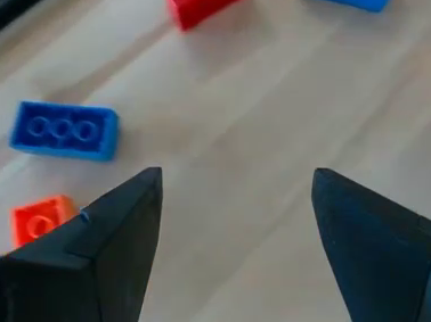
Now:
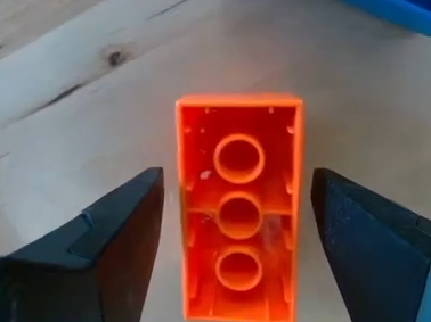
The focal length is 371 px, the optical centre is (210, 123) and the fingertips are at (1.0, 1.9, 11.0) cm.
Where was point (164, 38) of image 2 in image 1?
[6, 195]
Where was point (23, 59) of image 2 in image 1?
out of view
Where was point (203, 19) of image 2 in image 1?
[22, 183]
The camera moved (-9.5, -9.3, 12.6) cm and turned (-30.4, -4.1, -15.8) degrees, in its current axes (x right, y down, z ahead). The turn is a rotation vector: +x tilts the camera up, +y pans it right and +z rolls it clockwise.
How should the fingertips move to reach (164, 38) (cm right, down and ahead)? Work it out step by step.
Same point in image 1: (6, 195)
Lens distortion: small
Corrected for the turn = (6, 195) rotated by (30.4, 4.1, 15.8) degrees = (41, -64)
Parallax in x = 41 - 164 = -123 px
Pixels from centre = 41 - 210 = -169 px
Depth = (focal length · move right - pixels from centre · move ahead) / parallax = (371 · (-9.5) - (-169) · 12.6) / (-123) = (-3524.5 - (-2129.4)) / (-123) = -1395.1 / (-123) = 11.3 cm
Right of the camera = (x - centre x) · depth / focal length = (164 - 210) · 11.3 / 371 = -1.4 cm
Down from the camera = (y - centre y) · depth / focal length = (38 - 123) · 11.3 / 371 = -2.6 cm
Offset = (right, down, depth) - fingertips = (-1.4, -2.6, 11.3) - (1.0, 1.9, 11.0) = (-2.4, -4.5, 0.3) cm
If I closed now, would that point be between the fingertips? no
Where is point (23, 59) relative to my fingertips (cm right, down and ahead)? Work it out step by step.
Same point in image 1: out of view, so can't triangulate
Estimated depth ≈ 11.6 cm
Right of the camera = (x - centre x) · depth / focal length = (23 - 210) · 11.6 / 371 = -5.8 cm
Down from the camera = (y - centre y) · depth / focal length = (59 - 123) · 11.6 / 371 = -2.0 cm
Offset = (right, down, depth) - fingertips = (-5.8, -2.0, 11.6) - (1.0, 1.9, 11.0) = (-6.8, -3.9, 0.6) cm
If I closed now, would that point be between the fingertips? no
